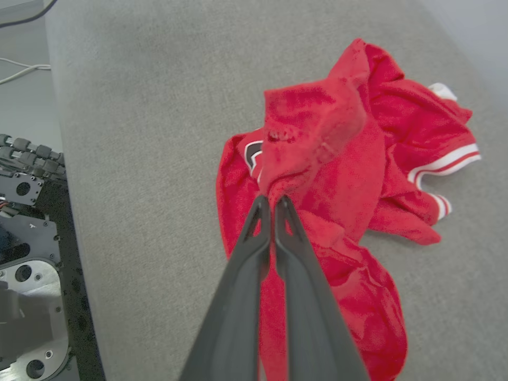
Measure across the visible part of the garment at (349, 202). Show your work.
Actual size ~ 20.1 cm
Opposite edges: (222, 156), (438, 235)
Size in pixels = sqrt((438 - 222)**2 + (235 - 156)**2) = 230 px
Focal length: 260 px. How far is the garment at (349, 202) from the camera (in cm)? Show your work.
Distance from the camera = focal length * actual size / size in pixels = 260 * 20.1 / 230 = 22.7 cm
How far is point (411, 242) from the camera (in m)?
0.228
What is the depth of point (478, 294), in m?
0.219
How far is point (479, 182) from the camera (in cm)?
25.8
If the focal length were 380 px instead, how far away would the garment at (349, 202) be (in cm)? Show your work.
Distance from the camera = focal length * actual size / size in pixels = 380 * 20.1 / 230 = 33.2 cm
